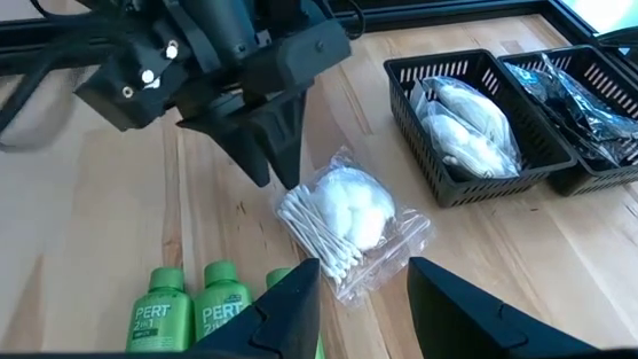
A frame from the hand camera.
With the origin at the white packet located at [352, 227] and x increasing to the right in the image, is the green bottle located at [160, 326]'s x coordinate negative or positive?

negative

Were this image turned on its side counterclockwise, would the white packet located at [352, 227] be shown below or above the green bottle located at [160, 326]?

above

